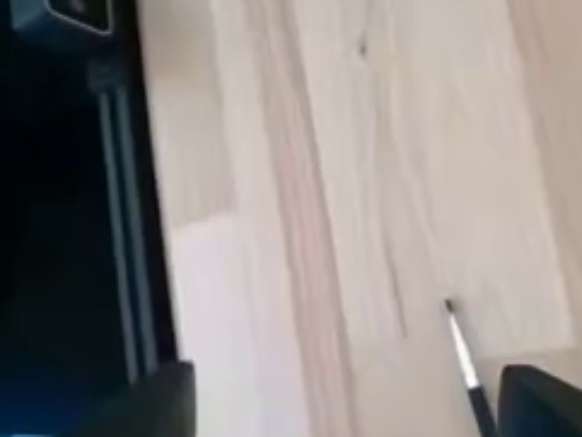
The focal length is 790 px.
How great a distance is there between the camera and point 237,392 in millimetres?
365

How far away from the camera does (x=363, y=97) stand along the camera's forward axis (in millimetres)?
351

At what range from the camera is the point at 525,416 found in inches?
3.76

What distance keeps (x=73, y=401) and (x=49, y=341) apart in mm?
56

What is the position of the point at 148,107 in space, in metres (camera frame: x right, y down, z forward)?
(-0.075, -0.058, 0.419)

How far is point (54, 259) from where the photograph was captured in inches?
24.76

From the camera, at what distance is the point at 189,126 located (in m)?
0.399

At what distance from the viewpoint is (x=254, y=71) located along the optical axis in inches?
15.08

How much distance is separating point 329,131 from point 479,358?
12.0cm

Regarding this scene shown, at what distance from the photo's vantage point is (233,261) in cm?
37.5

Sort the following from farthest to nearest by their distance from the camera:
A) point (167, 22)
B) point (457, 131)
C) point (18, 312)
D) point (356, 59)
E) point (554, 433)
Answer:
point (18, 312)
point (167, 22)
point (356, 59)
point (457, 131)
point (554, 433)

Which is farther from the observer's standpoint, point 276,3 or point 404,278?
point 276,3

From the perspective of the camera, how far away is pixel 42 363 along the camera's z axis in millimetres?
631

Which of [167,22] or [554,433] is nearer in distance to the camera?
[554,433]

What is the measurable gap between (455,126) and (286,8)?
10.6cm

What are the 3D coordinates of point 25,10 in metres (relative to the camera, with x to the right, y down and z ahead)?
(-0.129, -0.101, 0.386)

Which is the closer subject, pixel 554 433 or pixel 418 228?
pixel 554 433

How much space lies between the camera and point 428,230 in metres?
0.327

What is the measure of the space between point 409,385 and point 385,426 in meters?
0.020

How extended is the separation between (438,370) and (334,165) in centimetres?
10.2

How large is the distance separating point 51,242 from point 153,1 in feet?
0.908

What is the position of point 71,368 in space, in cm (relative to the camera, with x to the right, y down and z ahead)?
(-17.7, 12.1, 62.5)

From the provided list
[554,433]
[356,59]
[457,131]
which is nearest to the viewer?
[554,433]
